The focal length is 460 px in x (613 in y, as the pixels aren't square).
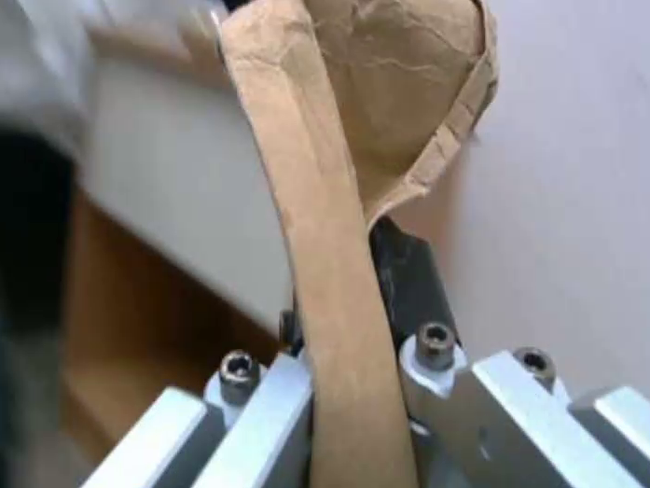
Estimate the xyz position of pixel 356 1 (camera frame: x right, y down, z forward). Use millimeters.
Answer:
(9, -49, 122)

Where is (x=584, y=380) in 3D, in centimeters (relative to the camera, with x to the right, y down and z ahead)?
(34.3, 13.5, 61.9)

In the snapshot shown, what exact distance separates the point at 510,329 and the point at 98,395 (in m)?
0.587

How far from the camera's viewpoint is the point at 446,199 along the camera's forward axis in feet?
2.311

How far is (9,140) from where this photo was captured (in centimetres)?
63.0

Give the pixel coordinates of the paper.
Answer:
(358,155)

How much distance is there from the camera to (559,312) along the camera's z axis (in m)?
0.632

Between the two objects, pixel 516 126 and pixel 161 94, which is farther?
pixel 516 126

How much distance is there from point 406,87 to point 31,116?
633 mm

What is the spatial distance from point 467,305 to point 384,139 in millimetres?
604

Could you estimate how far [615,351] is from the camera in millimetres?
598

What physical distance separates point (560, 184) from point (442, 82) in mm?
563

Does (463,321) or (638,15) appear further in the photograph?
(463,321)

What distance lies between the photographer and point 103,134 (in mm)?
587

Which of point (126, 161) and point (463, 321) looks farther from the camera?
point (463, 321)

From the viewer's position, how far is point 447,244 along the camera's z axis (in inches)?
28.05

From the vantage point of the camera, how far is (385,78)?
0.130m

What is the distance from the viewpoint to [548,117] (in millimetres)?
621
